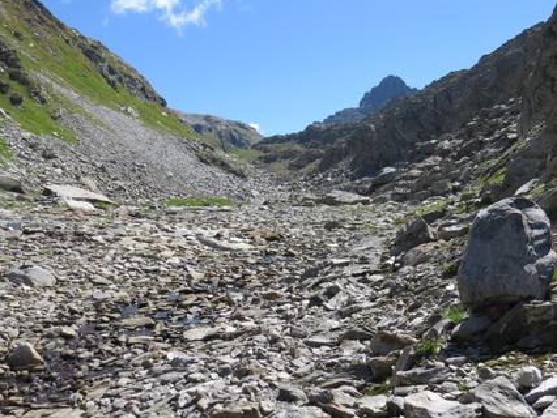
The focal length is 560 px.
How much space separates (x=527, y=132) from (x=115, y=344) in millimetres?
48071

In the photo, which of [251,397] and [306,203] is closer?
[251,397]

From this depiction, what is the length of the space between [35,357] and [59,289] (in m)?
7.04

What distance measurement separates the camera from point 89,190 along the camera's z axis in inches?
2128

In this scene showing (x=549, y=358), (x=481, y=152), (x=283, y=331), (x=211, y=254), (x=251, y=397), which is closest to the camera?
(x=549, y=358)

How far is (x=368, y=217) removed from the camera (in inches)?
2105

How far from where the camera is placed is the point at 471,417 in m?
8.36

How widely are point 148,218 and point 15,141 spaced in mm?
26594

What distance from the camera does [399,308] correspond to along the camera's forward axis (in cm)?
1841

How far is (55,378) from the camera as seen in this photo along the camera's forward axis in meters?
16.2

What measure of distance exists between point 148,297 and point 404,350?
14452 mm

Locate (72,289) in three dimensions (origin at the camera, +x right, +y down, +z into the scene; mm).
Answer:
(-8609, 3376, 23755)

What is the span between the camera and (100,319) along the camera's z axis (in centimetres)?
2081

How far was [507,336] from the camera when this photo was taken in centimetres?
1138

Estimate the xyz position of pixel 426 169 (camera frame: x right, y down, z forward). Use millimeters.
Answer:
(20566, -5493, 77831)

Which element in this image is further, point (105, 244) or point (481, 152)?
point (481, 152)

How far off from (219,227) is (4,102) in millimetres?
43258

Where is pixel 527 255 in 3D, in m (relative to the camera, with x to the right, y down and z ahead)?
(5.52, 1.03, 12.36)

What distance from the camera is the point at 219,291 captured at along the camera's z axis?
25.5 metres

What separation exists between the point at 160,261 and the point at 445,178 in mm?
43579

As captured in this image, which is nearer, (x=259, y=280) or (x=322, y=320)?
(x=322, y=320)

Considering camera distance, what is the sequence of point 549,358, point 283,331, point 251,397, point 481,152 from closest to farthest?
point 549,358 → point 251,397 → point 283,331 → point 481,152

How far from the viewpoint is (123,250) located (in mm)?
30422
